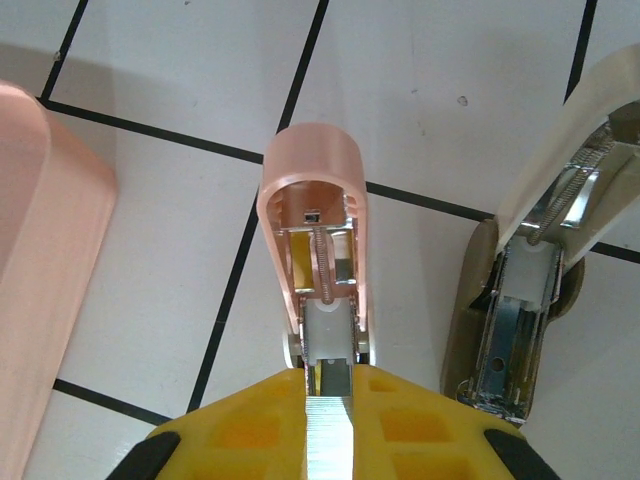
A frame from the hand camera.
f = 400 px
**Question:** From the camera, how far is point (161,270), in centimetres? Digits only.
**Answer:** 14.6

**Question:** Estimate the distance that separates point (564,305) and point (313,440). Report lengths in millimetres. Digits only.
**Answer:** 86

